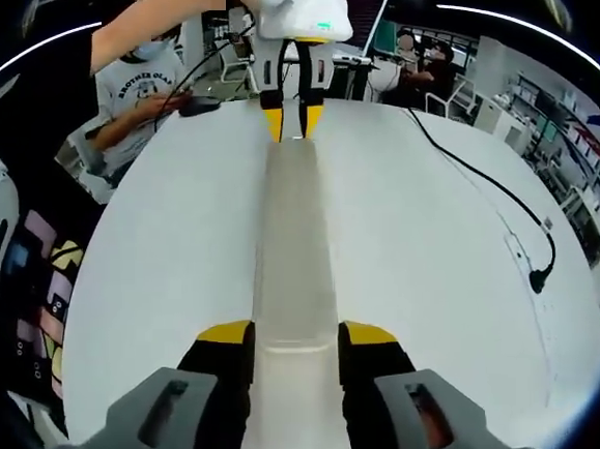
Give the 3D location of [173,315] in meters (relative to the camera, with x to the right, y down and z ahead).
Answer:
(-0.103, 0.074, 0.146)

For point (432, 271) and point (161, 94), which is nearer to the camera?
point (432, 271)

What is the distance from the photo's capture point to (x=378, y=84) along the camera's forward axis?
1.444m

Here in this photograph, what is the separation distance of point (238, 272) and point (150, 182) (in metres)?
0.196

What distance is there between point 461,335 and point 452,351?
1.9 centimetres

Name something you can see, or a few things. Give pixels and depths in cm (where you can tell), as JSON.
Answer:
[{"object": "black cable", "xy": [491, 181]}, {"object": "white table", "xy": [166, 258], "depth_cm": 17.8}, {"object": "plug", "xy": [537, 279]}, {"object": "seated person", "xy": [140, 92], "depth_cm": 46.2}]

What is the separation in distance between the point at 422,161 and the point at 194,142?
0.377 meters

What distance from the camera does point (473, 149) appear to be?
0.394 metres

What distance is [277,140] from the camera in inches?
9.48

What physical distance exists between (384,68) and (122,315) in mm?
2016

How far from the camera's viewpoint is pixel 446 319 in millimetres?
152

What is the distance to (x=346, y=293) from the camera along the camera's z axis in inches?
6.68

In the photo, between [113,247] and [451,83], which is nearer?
[113,247]

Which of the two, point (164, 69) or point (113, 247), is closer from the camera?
point (113, 247)

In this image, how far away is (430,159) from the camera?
0.319 meters

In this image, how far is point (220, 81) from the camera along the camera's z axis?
2432mm

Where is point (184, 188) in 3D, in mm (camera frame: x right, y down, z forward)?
(-141, -44, 239)

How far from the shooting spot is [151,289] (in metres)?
0.157
